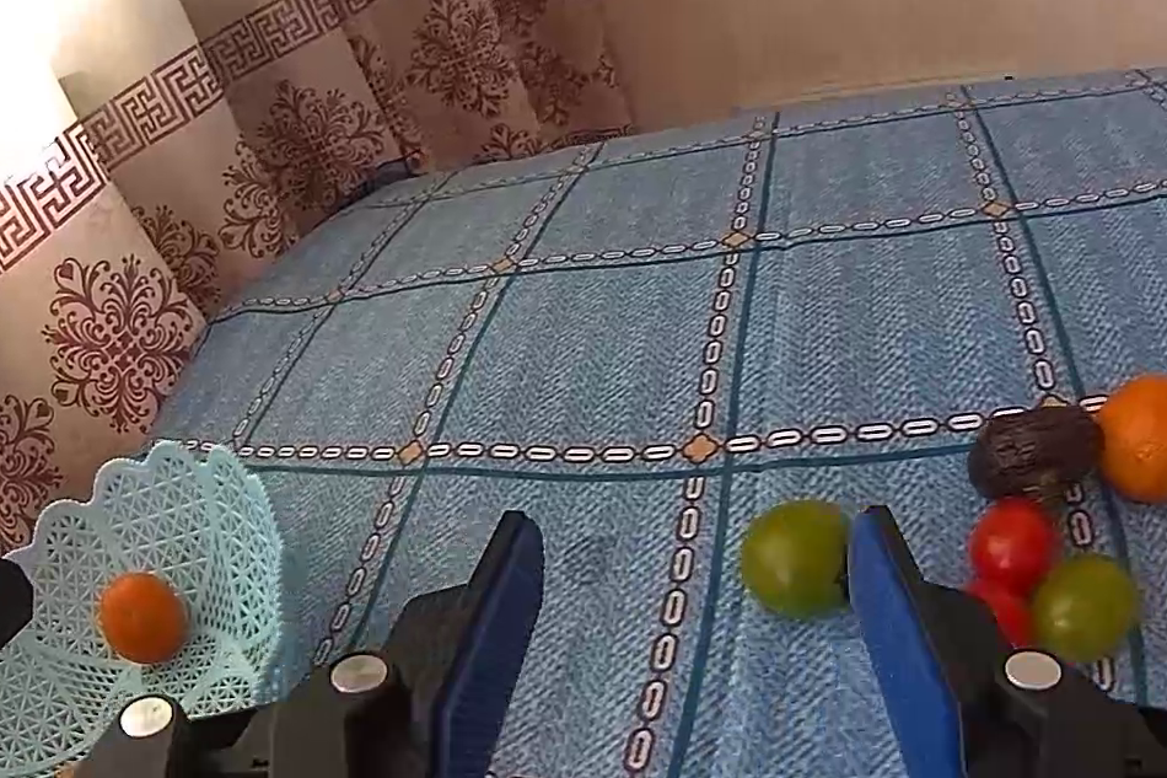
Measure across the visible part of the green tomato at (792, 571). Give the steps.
Actual size ~ 3.2 cm
Opposite edges: (790, 616), (796, 500)
Apparent size = sqrt((796 - 790)**2 + (616 - 500)**2) = 116 px
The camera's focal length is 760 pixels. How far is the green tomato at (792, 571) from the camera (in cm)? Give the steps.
Distance = focal length * actual size / apparent size = 760 * 3.2 / 116 = 21.0 cm
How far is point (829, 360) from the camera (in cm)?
28.4
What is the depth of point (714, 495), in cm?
25.3
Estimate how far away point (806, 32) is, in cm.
101.0
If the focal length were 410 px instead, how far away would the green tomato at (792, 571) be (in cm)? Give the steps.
Distance = focal length * actual size / apparent size = 410 * 3.2 / 116 = 11.3 cm
